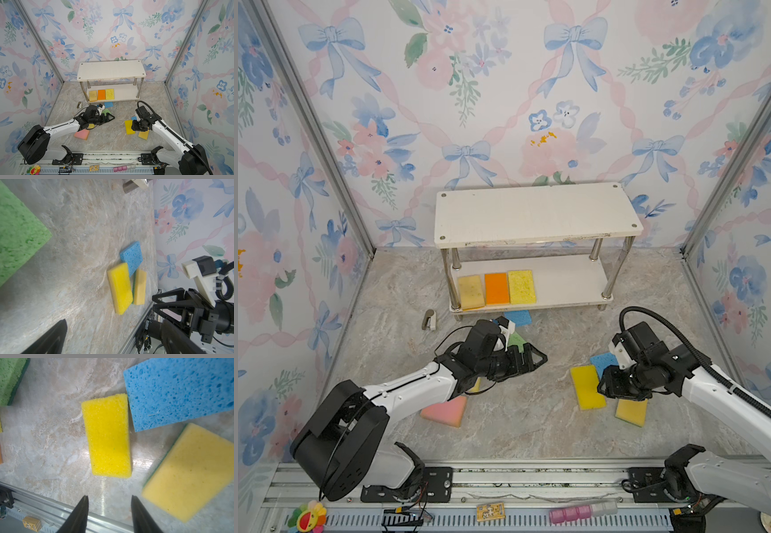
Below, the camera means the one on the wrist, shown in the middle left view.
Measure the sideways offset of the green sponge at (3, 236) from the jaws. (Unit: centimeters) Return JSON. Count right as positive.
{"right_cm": -10.4}

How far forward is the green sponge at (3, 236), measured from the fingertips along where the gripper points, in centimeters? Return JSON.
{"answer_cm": 3.6}

